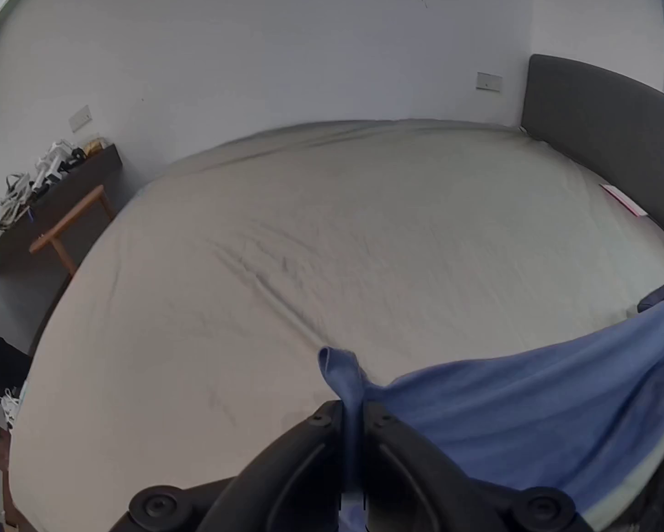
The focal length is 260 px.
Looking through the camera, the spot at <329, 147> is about 0.861 meters away.
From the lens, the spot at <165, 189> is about 0.830 meters away.
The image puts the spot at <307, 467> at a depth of 0.062 meters.
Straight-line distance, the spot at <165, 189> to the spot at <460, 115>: 1.425 meters.
